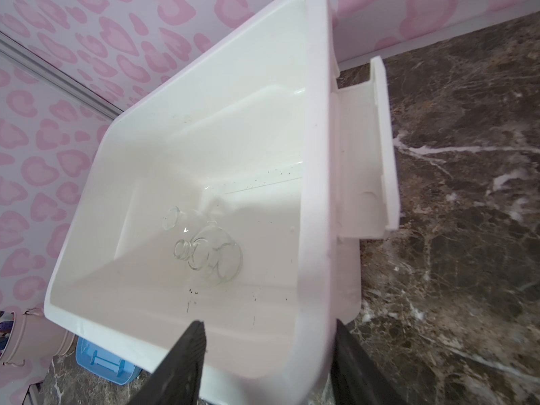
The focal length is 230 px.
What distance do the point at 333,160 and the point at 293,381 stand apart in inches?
3.40

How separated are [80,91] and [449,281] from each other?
872mm

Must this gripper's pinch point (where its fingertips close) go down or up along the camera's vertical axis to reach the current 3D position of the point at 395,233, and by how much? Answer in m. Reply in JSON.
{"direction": "up", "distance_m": 0.021}

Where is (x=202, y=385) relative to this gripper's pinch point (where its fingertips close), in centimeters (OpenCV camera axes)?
(-2.7, 2.7, 0.8)

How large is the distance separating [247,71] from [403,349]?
0.894 ft

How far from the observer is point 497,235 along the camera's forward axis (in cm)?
19.4

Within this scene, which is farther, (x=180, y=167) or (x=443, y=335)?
(x=180, y=167)

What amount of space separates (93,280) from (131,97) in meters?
0.53

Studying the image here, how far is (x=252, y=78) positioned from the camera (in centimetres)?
21.6

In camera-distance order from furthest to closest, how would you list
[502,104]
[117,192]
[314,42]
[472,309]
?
1. [117,192]
2. [502,104]
3. [472,309]
4. [314,42]

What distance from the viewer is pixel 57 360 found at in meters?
0.54

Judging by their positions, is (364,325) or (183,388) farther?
(364,325)

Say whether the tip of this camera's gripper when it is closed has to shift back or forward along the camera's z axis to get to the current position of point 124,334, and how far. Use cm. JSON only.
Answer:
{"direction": "forward", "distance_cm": 6.0}

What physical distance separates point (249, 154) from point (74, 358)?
0.61 m

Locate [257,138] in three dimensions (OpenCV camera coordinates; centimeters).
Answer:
(-1.6, -7.5, 28.6)

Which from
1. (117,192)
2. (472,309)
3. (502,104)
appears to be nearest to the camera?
(472,309)

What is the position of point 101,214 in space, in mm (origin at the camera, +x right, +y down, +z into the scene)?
(-213, 14, 280)

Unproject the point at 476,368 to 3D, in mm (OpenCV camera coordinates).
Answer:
(157, 118, 177)

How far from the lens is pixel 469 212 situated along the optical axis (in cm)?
20.9

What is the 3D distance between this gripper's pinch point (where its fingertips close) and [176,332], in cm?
11.4

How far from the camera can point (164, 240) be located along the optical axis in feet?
1.11

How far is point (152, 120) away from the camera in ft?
0.94

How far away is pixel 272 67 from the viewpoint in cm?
20.4

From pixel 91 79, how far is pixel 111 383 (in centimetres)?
65.8

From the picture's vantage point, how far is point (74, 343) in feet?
1.72

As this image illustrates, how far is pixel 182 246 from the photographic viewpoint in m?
0.35

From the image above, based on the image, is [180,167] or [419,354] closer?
[419,354]
